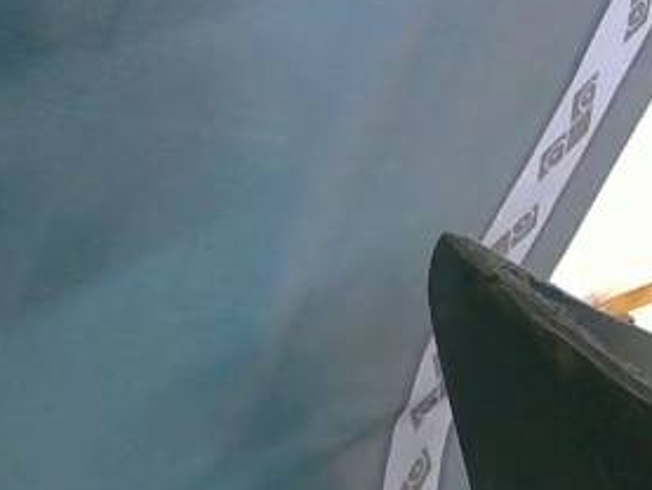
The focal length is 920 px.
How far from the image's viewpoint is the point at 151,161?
0.586ft

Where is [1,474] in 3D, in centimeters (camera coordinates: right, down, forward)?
(-7.0, 5.0, 19.6)

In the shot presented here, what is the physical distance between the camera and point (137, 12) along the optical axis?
0.507ft

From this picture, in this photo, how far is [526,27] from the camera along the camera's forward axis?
26.4cm

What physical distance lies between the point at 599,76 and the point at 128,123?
0.204 metres

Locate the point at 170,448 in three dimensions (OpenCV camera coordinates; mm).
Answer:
(-41, 52, 239)

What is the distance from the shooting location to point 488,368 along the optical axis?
127 mm

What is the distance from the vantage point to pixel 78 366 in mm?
197

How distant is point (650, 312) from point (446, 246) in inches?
17.26

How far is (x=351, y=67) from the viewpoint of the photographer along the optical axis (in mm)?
212

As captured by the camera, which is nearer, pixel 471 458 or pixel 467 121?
pixel 471 458

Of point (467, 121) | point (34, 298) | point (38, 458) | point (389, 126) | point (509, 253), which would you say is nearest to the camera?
point (34, 298)

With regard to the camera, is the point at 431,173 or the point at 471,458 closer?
the point at 471,458

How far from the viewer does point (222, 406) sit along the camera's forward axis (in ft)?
0.816

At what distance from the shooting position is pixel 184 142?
183 millimetres

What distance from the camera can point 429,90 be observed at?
0.243 metres

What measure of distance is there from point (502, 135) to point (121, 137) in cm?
15.3

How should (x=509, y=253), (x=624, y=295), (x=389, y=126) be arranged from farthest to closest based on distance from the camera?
1. (x=624, y=295)
2. (x=509, y=253)
3. (x=389, y=126)

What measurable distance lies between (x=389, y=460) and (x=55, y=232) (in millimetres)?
214

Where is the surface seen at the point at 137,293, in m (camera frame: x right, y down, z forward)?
(-0.041, 0.010, 0.198)

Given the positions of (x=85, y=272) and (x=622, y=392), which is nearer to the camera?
(x=622, y=392)

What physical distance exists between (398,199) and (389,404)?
9.8 cm

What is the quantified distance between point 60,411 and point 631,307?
1.179 ft
